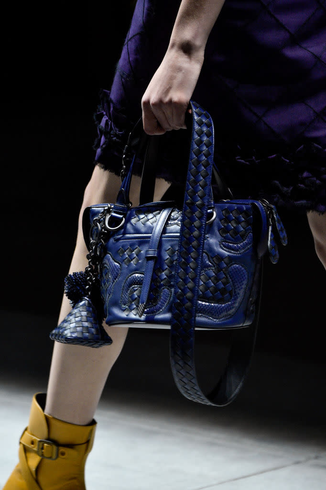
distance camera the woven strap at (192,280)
1.36 metres or so.
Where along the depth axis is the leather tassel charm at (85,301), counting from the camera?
Around 1.48 metres.
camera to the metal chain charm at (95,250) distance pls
About 1.49 metres from the camera.
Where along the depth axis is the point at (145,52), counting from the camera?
1.59 metres, roughly.
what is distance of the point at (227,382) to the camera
It's roughly 1.54 metres from the lens.
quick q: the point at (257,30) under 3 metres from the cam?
Yes
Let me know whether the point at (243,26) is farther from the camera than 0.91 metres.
Yes
